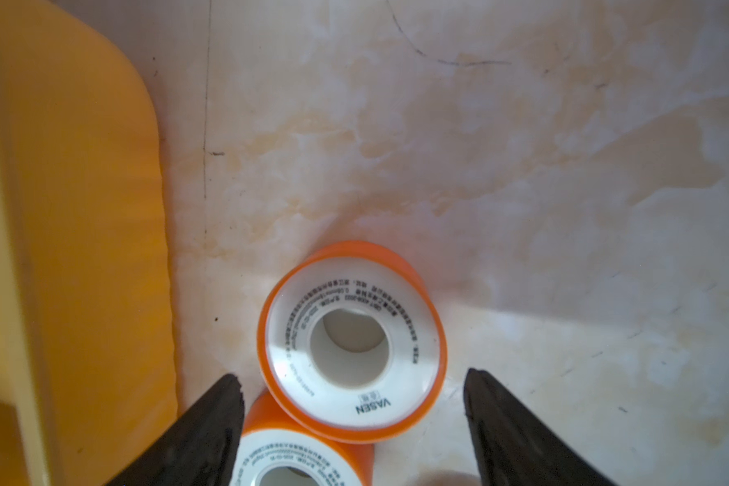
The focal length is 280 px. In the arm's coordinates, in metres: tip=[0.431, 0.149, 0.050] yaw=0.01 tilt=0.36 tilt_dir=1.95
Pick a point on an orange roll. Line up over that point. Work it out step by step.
Orange roll: pixel (352, 341)
Going straight down, the gripper lands at: (367, 337)
Gap right in the image ≈ -0.006 m
Gap up in the image ≈ -0.003 m
Image right, in the arm's axes = (cos(yaw), sin(yaw)) = (cos(0.01), sin(0.01)) = (1.000, 0.010)
Image up, in the arm's axes = (-sin(yaw), cos(yaw)) = (-0.010, 1.000)
Move = gap right × image right + gap up × image up = -0.006 × (1.000, 0.010) + (-0.003) × (-0.010, 1.000) = (-0.006, -0.003) m
Goal = tip + move = (0.431, 0.149) + (-0.006, -0.003) = (0.425, 0.146) m
Length of the move = √((-0.006)² + (-0.003)²) = 0.007 m
Lined up before the move (within 0.02 m)? 0.007 < 0.02, so yes
